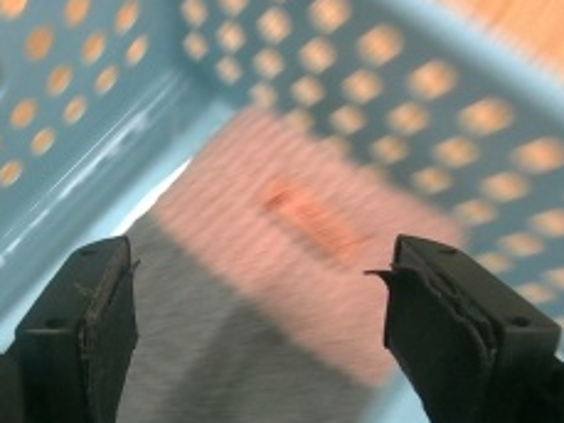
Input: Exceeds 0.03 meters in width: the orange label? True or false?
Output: false
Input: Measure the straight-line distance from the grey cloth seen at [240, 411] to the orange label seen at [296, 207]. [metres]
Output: 0.06 meters
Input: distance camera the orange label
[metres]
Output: 0.16 meters
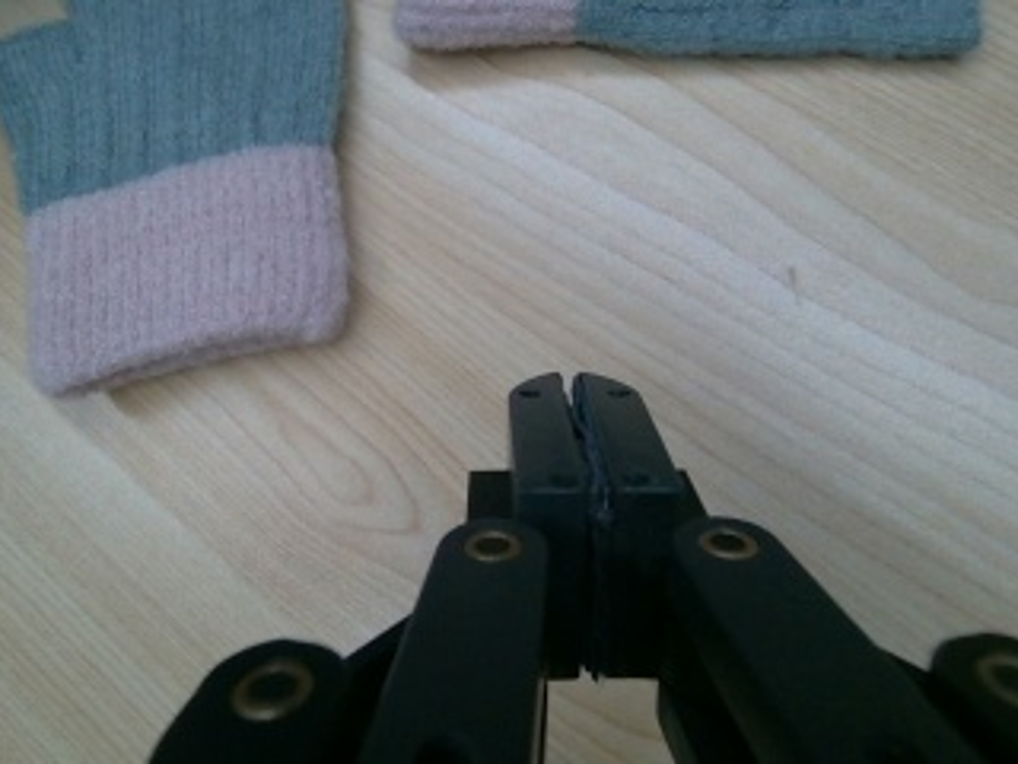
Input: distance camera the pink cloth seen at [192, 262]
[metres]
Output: 0.17 meters
